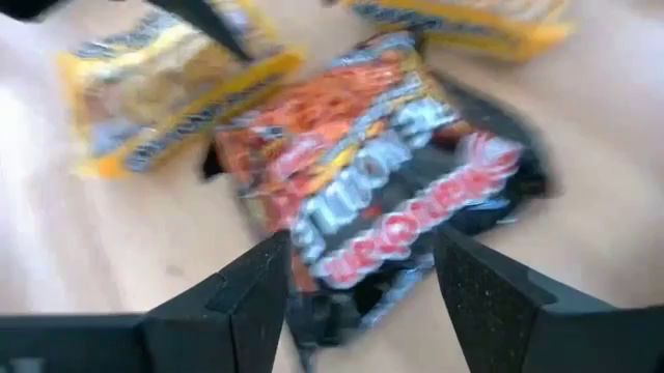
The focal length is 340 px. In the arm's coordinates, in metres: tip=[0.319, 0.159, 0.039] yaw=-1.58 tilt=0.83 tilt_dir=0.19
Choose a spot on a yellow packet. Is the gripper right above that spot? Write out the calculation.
Yellow packet: pixel (508, 29)
Going straight down, the gripper lands at: (369, 258)
Error right in the picture: about 0.077 m
Error up in the picture: about 0.120 m
Picture right, in the arm's axes = (cos(yaw), sin(yaw)) = (cos(-1.58), sin(-1.58)) = (-0.009, -1.000)
Picture up, in the arm's axes = (-sin(yaw), cos(yaw)) = (1.000, -0.009)
Move = error right * picture right + error up * picture up = 0.077 * (-0.009, -1.000) + 0.120 * (1.000, -0.009) = (0.119, -0.078) m
Target = tip + move = (0.319, 0.159) + (0.119, -0.078) = (0.438, 0.081) m
Length of the move = sqrt(0.119^2 + (-0.078)^2) = 0.142 m
Lined up (within 0.02 m)? 0.142 >= 0.02, so no
